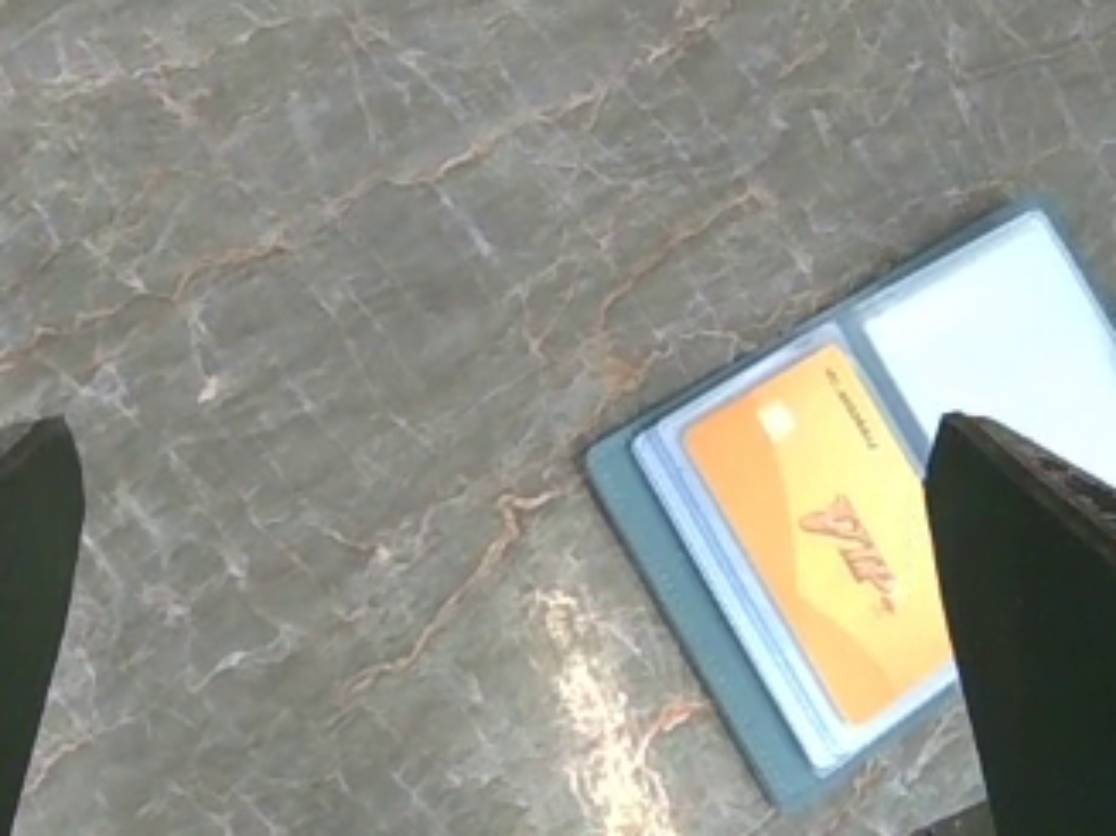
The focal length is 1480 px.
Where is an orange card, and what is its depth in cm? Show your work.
Location: (803, 465)
Edges: (758, 387), (927, 675)
Apparent size = √((927 - 758)² + (675 - 387)²) = 334 px
True size ≈ 8.5 cm
Depth = focal length × true size / apparent size = 1480 × 8.5 / 334 = 37.7 cm
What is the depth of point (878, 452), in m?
0.392
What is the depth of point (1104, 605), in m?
0.105
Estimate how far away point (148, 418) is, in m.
0.360
